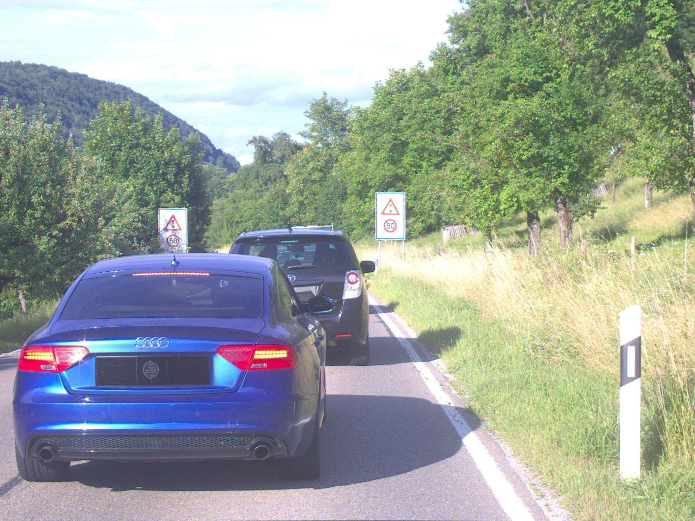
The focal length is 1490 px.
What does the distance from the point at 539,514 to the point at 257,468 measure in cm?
158

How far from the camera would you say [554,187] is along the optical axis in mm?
35342

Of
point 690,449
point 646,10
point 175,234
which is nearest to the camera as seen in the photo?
point 690,449

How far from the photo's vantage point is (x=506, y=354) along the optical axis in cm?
1720

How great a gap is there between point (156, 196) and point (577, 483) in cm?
6099

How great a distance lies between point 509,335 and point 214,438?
1141cm

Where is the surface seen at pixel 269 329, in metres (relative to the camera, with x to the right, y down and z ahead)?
(-0.43, 0.38, 8.22)

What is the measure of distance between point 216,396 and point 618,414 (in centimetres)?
348

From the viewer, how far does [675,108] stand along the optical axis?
22.5 metres

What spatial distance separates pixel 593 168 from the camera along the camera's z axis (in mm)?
35931

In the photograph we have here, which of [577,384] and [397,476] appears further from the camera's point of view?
[577,384]

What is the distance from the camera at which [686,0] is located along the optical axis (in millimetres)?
22019

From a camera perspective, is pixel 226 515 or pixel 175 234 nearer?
pixel 226 515

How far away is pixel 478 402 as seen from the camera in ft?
45.4

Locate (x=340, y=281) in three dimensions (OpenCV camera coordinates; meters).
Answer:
(-0.08, 0.23, 16.69)

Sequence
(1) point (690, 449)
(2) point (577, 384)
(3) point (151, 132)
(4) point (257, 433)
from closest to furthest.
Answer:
(4) point (257, 433), (1) point (690, 449), (2) point (577, 384), (3) point (151, 132)

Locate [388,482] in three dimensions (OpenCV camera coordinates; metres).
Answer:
(0.25, 1.37, 9.26)

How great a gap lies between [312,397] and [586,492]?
5.49ft

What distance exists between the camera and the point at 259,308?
821cm

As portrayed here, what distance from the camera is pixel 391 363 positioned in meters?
18.0

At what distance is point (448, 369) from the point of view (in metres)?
17.2

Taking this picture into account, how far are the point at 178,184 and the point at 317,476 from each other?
62.6 m
